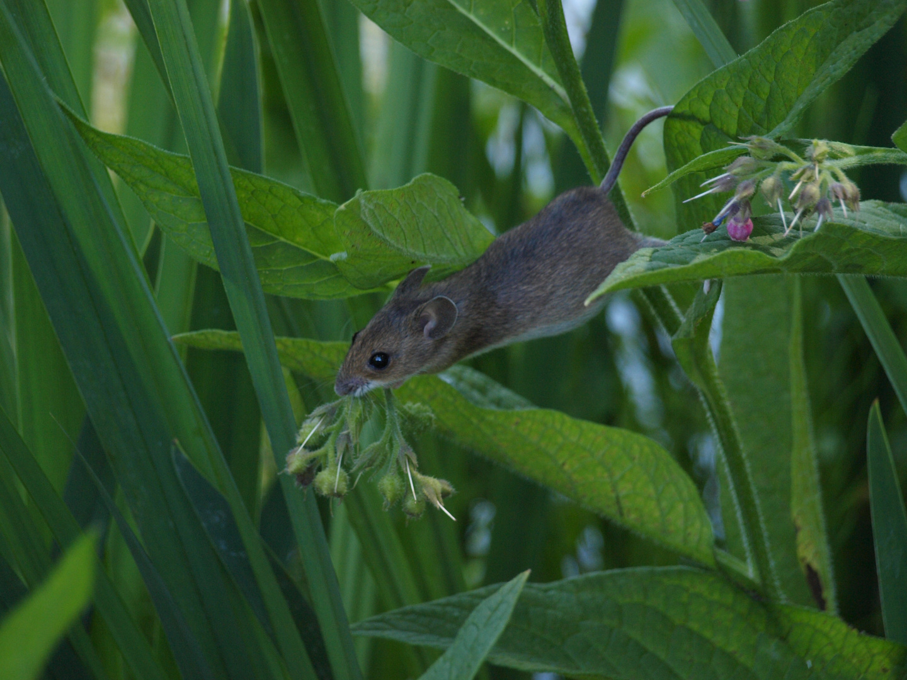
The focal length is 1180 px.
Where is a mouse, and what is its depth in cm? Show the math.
Position in the image: (500, 288)
Edge pixels: (336, 391), (671, 109)
Size in the image = sqrt((671 - 336)**2 + (391 - 109)**2) = 438 px
Physical size ~ 12.9 cm
Distance = focal length * physical size / size in the image = 1180 * 12.9 / 438 = 34.8 cm
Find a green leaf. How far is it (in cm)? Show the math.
Position in the image: (540, 451)
Edge pixels: (181, 335), (707, 516)
Size in the image = sqrt((707 - 181)**2 + (516 - 335)**2) = 556 px
Physical size ~ 15.0 cm
Distance = focal length * physical size / size in the image = 1180 * 15.0 / 556 = 31.8 cm
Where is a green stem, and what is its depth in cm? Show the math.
Position in the image: (725, 441)
Edge pixels: (662, 286), (779, 599)
Size in the image = sqrt((779 - 662)**2 + (599 - 286)**2) = 334 px
Physical size ~ 8.8 cm
Distance = focal length * physical size / size in the image = 1180 * 8.8 / 334 = 31.1 cm
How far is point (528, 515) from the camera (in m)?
0.421
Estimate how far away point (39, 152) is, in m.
0.280
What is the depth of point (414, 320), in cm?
35.4
